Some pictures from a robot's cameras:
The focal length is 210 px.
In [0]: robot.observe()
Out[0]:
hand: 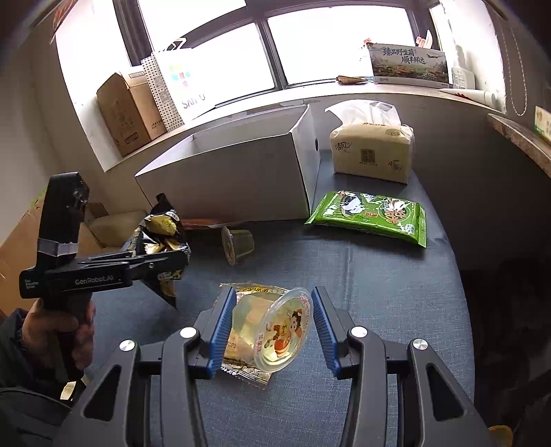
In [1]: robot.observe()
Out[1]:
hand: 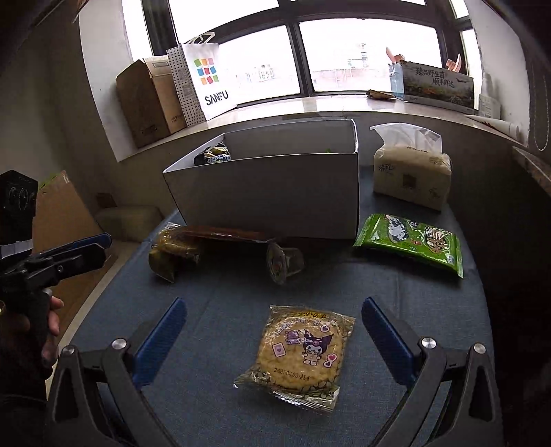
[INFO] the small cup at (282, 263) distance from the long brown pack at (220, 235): 92 mm
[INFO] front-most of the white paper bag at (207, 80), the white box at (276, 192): the white box
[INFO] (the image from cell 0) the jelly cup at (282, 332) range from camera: 97 mm
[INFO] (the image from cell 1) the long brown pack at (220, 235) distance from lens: 264 mm
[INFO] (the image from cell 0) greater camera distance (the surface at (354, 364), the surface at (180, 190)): the surface at (180, 190)
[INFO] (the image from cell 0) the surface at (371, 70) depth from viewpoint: 481 mm
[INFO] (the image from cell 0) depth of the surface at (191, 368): 62 mm
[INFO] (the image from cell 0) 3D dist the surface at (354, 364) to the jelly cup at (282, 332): 42 mm
